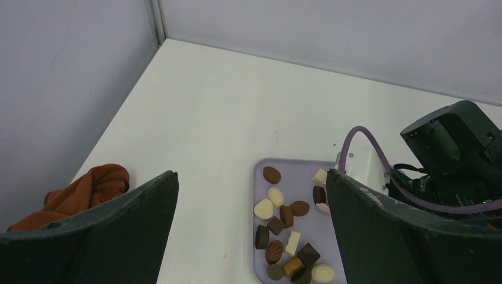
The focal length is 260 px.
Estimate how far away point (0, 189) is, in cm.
34.8
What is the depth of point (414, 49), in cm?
61.8
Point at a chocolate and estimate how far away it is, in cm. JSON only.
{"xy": [262, 231], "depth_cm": 39.6}
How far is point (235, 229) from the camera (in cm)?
41.1
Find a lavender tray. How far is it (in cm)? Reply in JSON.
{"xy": [312, 225], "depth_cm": 42.9}
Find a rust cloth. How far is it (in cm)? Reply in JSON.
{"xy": [102, 184], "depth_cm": 37.8}
